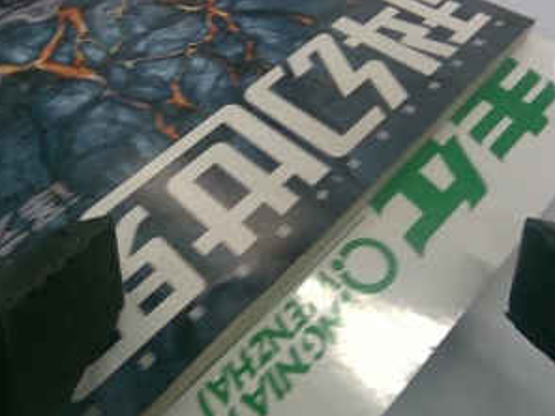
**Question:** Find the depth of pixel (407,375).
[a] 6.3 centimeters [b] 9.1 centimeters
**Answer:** [b]

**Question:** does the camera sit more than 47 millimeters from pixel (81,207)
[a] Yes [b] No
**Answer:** [a]

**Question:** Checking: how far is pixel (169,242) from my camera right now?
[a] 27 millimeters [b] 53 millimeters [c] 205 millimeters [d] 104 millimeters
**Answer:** [d]

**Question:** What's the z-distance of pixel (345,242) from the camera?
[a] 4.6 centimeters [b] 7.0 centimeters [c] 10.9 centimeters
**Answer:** [c]

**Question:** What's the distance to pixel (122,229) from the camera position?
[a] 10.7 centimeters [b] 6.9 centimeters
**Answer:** [a]

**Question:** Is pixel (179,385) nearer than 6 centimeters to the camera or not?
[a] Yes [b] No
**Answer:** [b]

